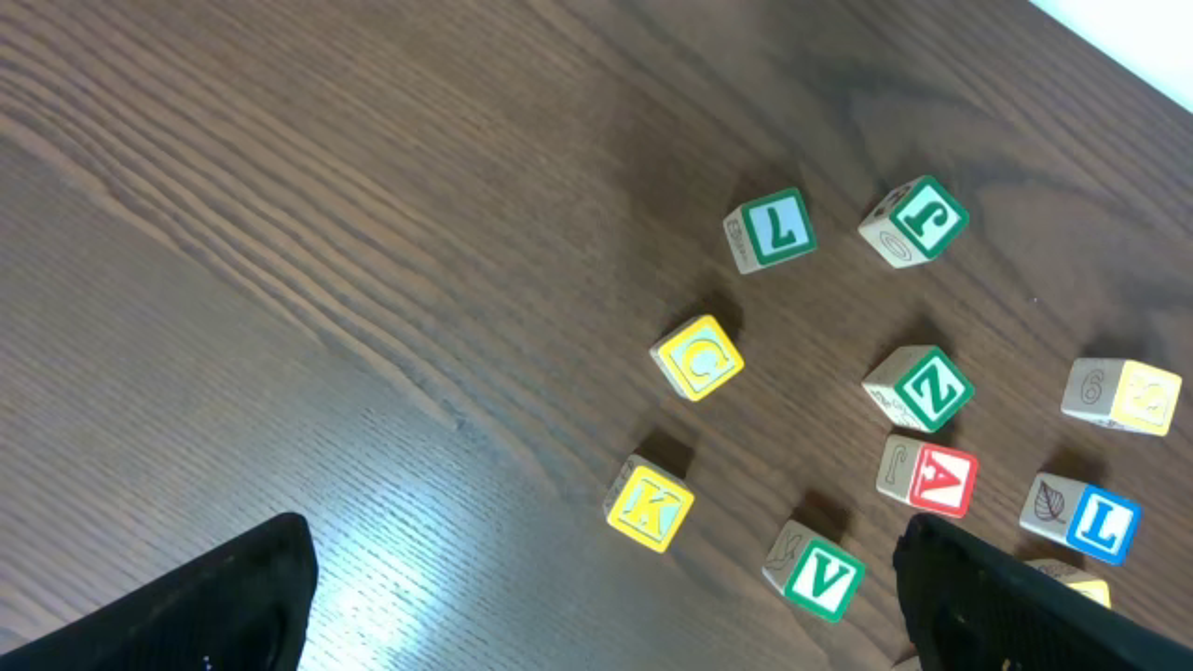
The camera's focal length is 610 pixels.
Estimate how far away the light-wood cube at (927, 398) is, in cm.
27.7
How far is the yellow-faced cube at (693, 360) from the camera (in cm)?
27.5
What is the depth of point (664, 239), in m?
0.307
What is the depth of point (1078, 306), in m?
0.320
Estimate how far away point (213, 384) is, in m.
0.289
